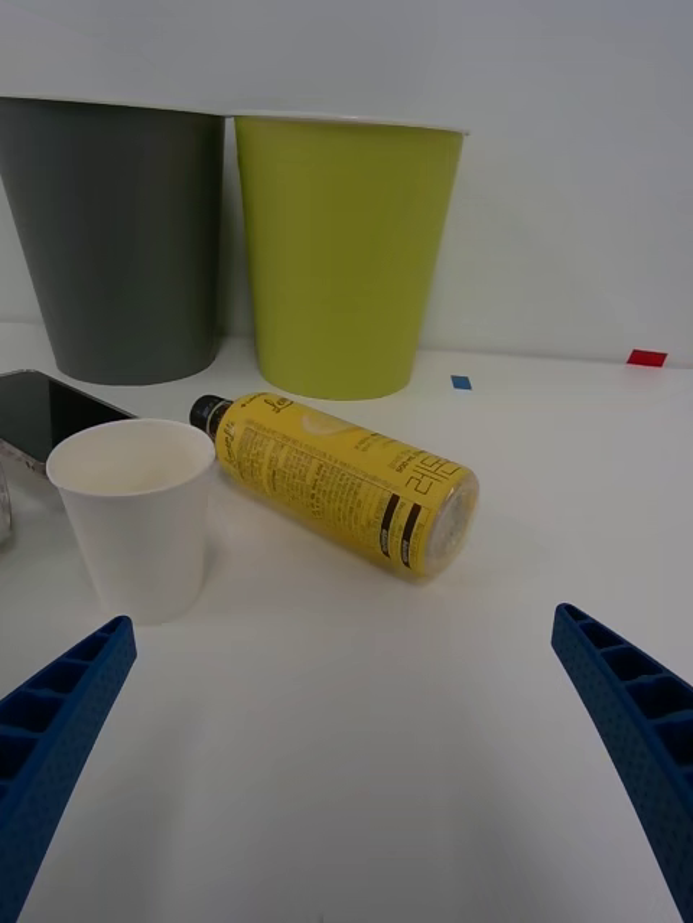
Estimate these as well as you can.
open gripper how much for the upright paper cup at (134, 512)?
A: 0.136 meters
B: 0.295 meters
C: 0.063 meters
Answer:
C
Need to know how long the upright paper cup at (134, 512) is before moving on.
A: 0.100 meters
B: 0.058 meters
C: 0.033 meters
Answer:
A
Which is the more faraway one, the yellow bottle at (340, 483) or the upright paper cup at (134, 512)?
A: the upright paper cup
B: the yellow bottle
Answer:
B
